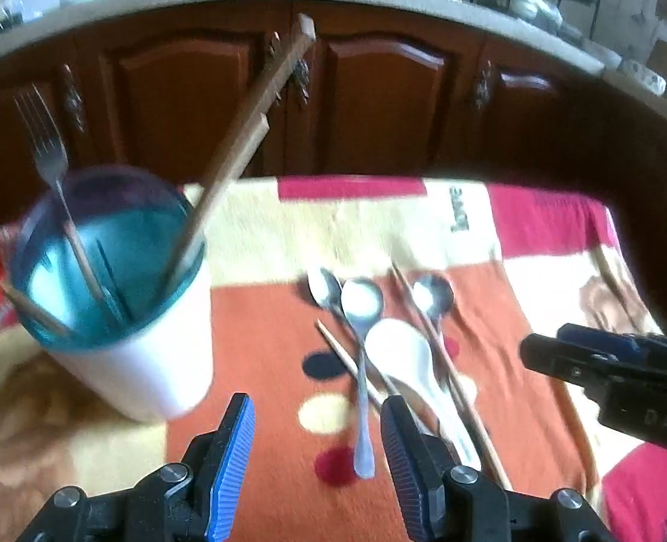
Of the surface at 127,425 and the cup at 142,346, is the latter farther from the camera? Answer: no
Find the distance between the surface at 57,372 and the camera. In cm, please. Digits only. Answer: 23.9
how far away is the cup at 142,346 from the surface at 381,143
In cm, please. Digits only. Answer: 72.2
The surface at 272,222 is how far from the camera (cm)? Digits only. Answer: 35.2
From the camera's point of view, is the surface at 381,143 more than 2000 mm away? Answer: no
